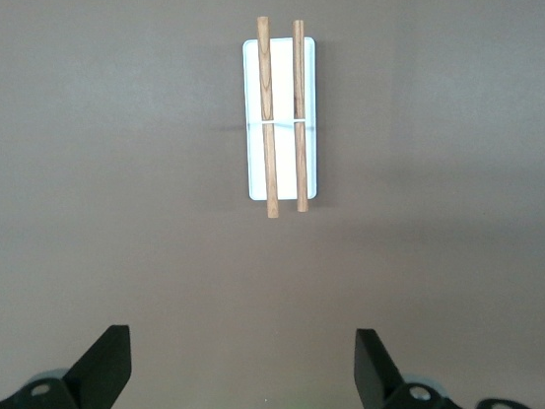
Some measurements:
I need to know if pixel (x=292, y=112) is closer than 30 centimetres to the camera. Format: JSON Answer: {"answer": false}
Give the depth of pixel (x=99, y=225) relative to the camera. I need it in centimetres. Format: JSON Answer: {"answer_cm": 62.9}
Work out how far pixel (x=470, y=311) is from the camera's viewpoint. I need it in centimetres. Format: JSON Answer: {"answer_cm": 64.2}
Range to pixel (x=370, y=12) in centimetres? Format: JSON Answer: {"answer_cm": 55.7}
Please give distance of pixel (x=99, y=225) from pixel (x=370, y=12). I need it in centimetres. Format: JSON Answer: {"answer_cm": 53.9}
